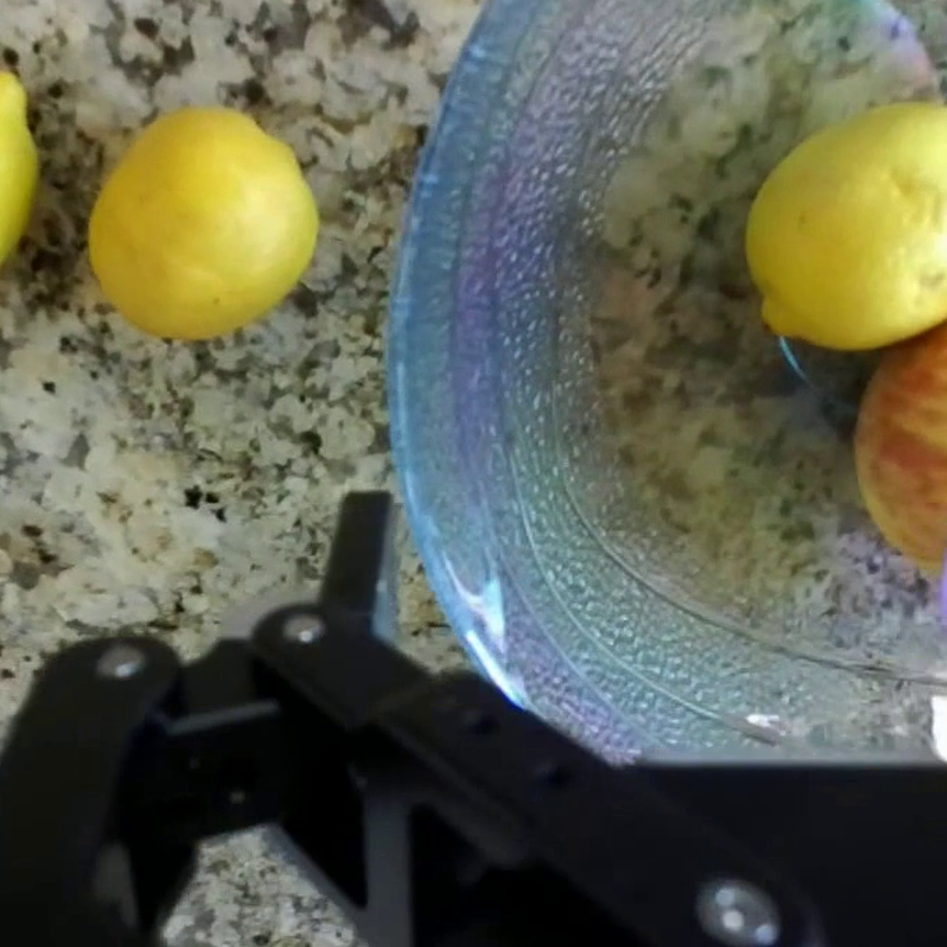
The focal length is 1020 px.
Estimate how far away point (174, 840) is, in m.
0.11
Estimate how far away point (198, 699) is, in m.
0.11
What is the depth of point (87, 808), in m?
0.09
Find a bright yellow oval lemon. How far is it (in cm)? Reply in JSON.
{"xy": [883, 224], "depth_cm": 24.2}
